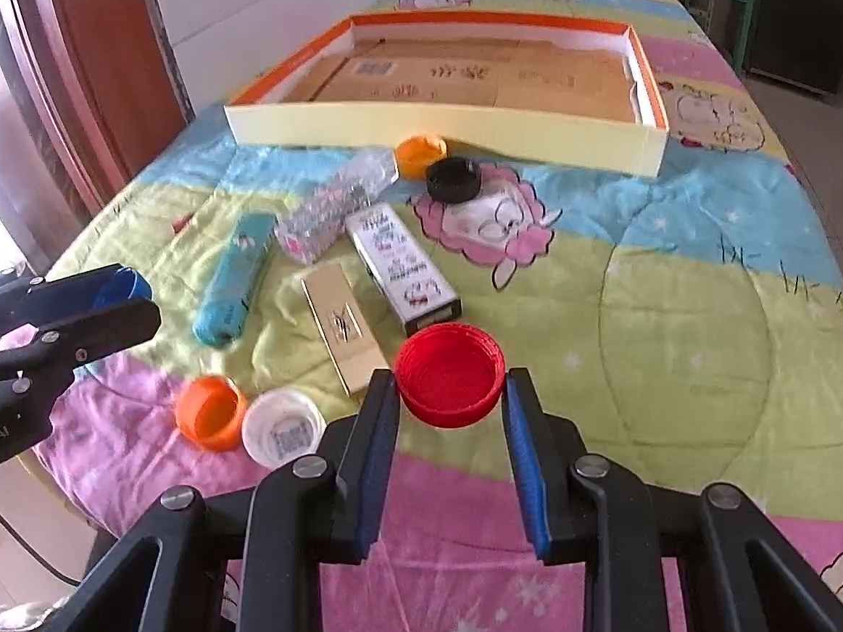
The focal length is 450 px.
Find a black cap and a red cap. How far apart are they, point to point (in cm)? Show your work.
Black cap: pixel (455, 177), depth ≈ 24.3 cm
Red cap: pixel (451, 367), depth ≈ 12.6 cm
Offset in the image plane ≈ 7.8 cm
Depth offset = 24.3 - 12.6 = 11.7 cm
Total distance = sqrt(offset in the image plane^2 + depth offset^2) = sqrt(7.8^2 + 11.7^2) = 14.1 cm
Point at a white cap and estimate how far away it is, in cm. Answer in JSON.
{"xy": [282, 429], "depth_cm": 15.1}
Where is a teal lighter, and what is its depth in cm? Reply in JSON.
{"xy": [230, 291], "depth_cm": 19.1}
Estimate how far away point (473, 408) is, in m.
0.114
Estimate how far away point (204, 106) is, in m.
0.362
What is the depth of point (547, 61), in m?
0.363
